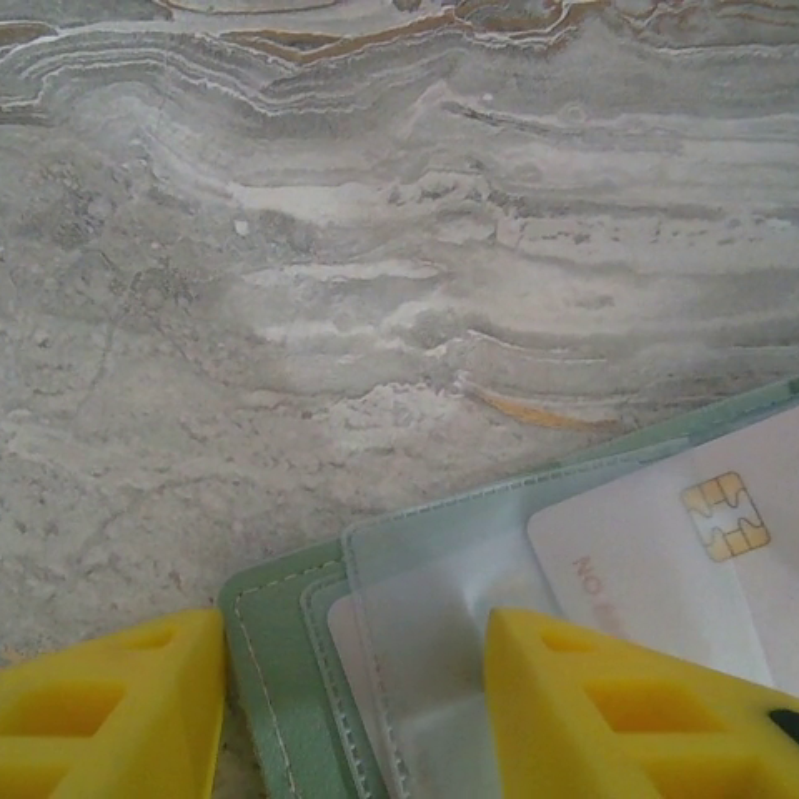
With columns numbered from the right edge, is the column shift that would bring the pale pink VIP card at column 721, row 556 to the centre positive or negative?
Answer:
positive
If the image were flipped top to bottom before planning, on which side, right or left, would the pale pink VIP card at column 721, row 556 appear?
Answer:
right
